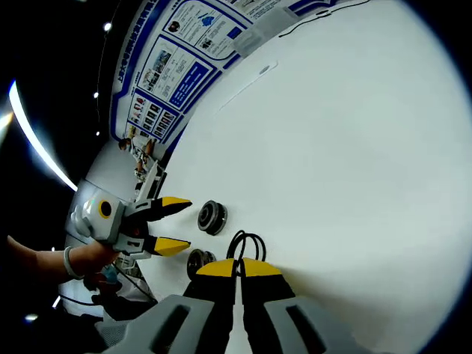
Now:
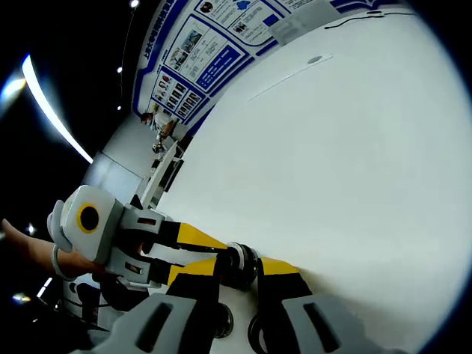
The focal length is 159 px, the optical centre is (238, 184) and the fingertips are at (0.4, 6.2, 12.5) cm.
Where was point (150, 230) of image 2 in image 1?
[145, 208]
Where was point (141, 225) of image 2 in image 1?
[138, 208]
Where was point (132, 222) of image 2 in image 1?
[132, 210]
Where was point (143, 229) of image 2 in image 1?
[140, 210]
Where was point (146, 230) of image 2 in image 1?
[142, 209]
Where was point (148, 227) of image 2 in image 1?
[143, 207]
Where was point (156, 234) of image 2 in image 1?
[149, 208]
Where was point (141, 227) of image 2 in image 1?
[139, 209]
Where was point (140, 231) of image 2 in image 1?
[138, 213]
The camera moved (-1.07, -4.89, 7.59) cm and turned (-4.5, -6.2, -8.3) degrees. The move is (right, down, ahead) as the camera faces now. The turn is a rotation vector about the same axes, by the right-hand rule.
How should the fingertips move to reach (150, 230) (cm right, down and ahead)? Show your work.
Match in image 1: (145, 208)
Lens distortion: too large to triangulate
Depth ≈ 13.4 cm
Right of the camera ≈ -8.6 cm
Down from the camera ≈ 4.6 cm
Offset = (right, down, depth) - fingertips = (-8.6, 4.6, 13.4) - (0.4, 6.2, 12.5) = (-9.0, -1.6, 0.9) cm
Between the fingers? no
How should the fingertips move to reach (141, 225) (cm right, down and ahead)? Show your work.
Match in image 1: (138, 208)
Lens distortion: too large to triangulate
Depth ≈ 13.7 cm
Right of the camera ≈ -9.9 cm
Down from the camera ≈ 4.2 cm
Offset = (right, down, depth) - fingertips = (-9.9, 4.2, 13.7) - (0.4, 6.2, 12.5) = (-10.3, -2.0, 1.2) cm
Between the fingers? no
